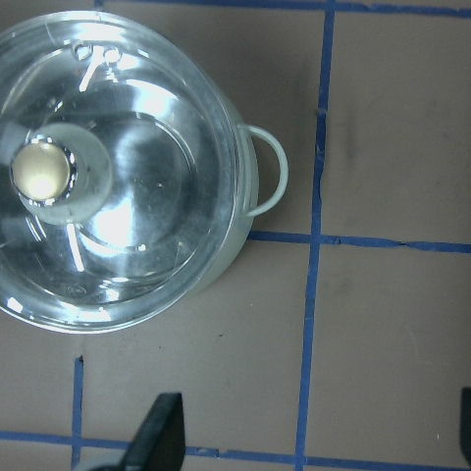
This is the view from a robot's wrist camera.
**Question:** If the lid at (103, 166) were moved farther out on its current side of the gripper, which way would it go in the image, right or left?
A) right
B) left
**Answer:** B) left

**Question:** Moving sideways, through which edge could the lid leave the frame only after the longer trip: left or right?
A) right
B) left
**Answer:** A) right

